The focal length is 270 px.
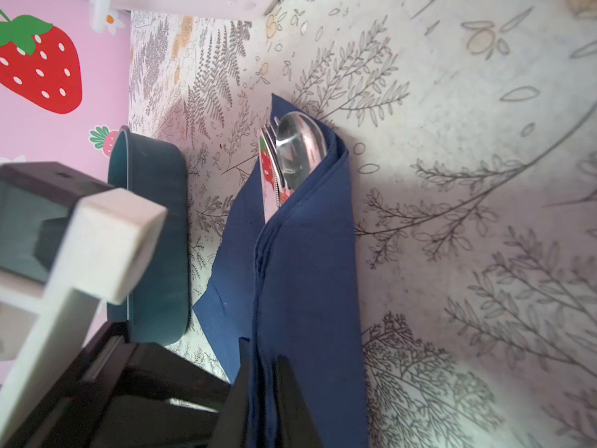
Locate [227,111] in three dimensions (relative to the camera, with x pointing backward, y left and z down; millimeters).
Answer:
(-237, 65, -96)

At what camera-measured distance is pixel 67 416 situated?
3.50 inches

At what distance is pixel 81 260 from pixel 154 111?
1.385 ft

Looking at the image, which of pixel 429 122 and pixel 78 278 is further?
pixel 429 122

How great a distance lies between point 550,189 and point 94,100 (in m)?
0.79

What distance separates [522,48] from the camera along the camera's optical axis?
0.10m

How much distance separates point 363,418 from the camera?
130mm

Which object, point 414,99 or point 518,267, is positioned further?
point 414,99

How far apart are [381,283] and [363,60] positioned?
10.1 centimetres

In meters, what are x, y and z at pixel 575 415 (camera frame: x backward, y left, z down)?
(-0.088, -0.077, 0.050)

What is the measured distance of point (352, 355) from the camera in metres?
0.13

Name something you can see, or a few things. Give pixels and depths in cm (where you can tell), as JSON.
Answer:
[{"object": "shiny spoon bowl", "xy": [300, 150], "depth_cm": 15.3}, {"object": "napkin", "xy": [310, 275]}, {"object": "teal tray", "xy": [166, 265], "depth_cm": 26.9}]

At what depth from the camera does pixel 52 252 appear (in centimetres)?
7.4

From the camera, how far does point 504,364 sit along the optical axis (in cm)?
9.9

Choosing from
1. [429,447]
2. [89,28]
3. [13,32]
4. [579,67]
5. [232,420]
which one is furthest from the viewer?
[89,28]

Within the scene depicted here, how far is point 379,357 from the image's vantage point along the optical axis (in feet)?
0.43

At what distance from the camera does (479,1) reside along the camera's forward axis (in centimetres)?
10.4

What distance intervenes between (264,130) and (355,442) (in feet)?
0.57
